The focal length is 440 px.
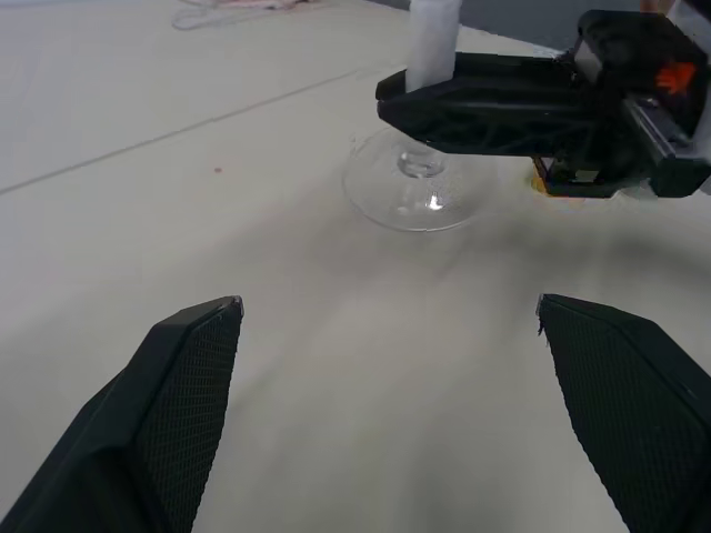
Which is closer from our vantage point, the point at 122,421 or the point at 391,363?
the point at 122,421

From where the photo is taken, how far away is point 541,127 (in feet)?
0.476

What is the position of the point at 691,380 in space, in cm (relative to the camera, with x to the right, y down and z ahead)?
(4.8, 1.6, 6.3)

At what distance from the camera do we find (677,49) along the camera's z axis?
13.7cm

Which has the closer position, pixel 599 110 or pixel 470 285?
pixel 599 110

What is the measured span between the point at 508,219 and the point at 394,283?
9.6cm

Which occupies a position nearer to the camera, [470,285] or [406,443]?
[406,443]

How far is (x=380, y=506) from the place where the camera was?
135mm

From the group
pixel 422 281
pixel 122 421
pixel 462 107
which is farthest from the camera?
pixel 422 281

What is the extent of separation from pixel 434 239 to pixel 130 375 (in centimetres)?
19.7

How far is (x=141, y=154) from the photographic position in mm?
287

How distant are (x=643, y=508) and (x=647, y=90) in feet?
0.417

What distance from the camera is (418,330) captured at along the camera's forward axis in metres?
0.193

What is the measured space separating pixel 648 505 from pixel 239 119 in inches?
13.59

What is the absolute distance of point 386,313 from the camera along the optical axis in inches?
7.82

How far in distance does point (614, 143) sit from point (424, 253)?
0.345 feet

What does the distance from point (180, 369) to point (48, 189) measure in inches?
9.62

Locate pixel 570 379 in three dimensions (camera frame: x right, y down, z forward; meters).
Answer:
(0.043, 0.022, 0.090)

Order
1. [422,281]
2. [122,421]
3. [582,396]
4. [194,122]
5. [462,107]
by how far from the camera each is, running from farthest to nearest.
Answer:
[194,122]
[422,281]
[462,107]
[582,396]
[122,421]

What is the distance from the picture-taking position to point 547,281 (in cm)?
22.6

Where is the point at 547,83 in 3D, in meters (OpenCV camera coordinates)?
(0.066, -0.066, 0.153)

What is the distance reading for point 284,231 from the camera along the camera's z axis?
9.34 inches

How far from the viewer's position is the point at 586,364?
8.3 centimetres
